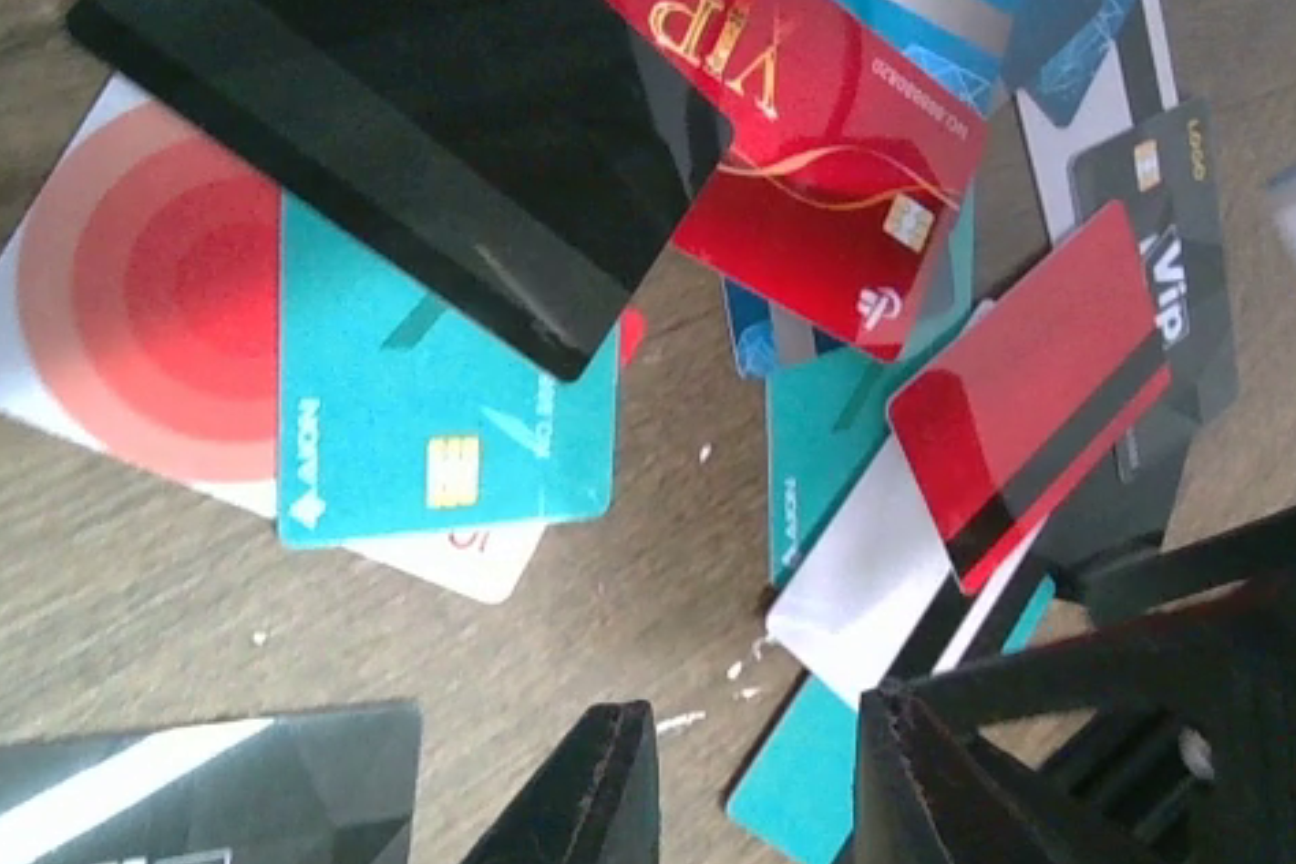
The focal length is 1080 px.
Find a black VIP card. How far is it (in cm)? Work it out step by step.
Position in the image: (1157, 165)
Opposite edges: (1137, 129), (1183, 449)
Span in the image = sqrt((1183 - 1137)^2 + (449 - 129)^2) = 323 px
Actual span ≈ 8.6 cm
Distance = focal length * actual span / span in the image = 1080 * 8.6 / 323 = 28.8 cm
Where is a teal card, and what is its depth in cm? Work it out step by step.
Position in the image: (416, 425)
Opposite edges: (280, 370), (616, 370)
Span in the image = 616 - 280 = 336 px
Actual span ≈ 5.3 cm
Distance = focal length * actual span / span in the image = 1080 * 5.3 / 336 = 17.0 cm
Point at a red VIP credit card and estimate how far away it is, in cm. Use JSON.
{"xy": [829, 206], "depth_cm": 20.2}
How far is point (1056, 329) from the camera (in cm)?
24.8
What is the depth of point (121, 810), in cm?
14.8
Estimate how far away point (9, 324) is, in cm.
13.3
